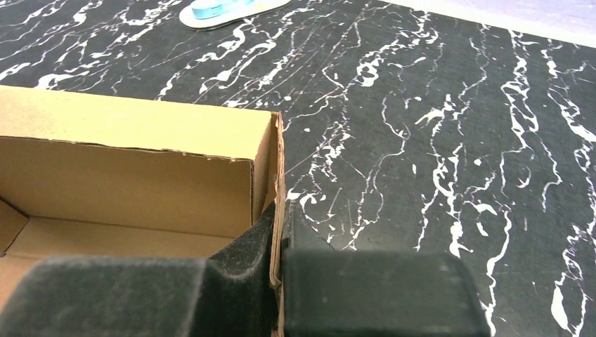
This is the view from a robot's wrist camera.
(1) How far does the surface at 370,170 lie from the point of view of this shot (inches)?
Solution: 10.3 inches
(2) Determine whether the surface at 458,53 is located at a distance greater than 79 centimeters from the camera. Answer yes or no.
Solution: No
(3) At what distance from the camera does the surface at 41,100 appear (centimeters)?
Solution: 11.2 centimeters
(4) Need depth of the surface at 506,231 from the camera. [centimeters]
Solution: 22.9 centimeters
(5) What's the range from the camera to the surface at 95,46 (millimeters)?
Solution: 366 millimeters
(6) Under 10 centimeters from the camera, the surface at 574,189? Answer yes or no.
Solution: No
